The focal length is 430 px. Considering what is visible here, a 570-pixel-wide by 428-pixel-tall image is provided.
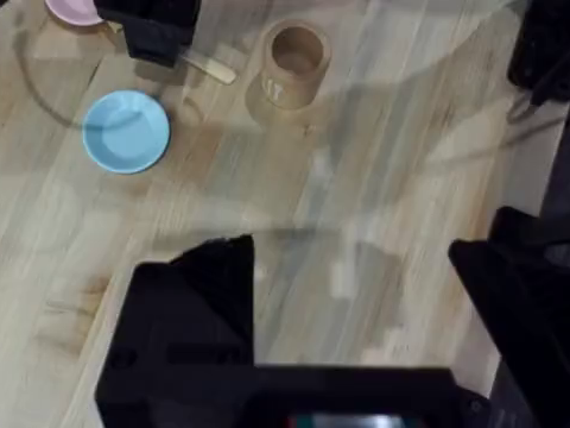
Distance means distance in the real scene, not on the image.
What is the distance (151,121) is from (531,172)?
37.0 centimetres

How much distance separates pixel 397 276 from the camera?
41.0 cm

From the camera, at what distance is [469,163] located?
1.422 feet

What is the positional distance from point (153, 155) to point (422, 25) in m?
0.297

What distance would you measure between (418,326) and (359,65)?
0.256 metres

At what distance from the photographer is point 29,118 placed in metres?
0.392

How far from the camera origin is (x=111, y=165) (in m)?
0.385

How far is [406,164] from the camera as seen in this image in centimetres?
42.7

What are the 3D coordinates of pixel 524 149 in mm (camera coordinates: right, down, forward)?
(234, -63, 441)

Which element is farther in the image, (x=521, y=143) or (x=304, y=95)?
(x=521, y=143)

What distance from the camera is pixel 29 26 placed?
1.325ft

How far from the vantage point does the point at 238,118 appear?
0.414 m

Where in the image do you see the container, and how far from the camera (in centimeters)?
(295, 60), 40.5 centimeters

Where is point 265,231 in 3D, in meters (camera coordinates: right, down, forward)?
(-0.019, 0.016, 0.402)

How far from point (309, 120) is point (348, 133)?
4.0 cm

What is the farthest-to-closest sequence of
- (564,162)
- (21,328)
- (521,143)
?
(564,162)
(521,143)
(21,328)

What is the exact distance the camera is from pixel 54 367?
14.36 inches

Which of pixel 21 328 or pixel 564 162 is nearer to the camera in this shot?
pixel 21 328
